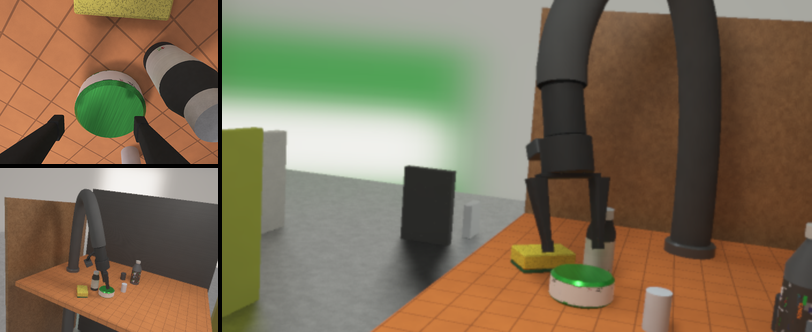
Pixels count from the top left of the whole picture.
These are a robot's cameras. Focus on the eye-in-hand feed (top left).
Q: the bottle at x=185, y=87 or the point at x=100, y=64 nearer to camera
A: The bottle at x=185, y=87
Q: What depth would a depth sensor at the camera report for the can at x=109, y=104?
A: Approximately 16.4cm
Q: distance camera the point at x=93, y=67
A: Approximately 18.2cm
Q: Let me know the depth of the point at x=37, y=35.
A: Approximately 16.4cm
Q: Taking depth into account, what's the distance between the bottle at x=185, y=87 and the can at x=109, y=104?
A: Approximately 8.8cm
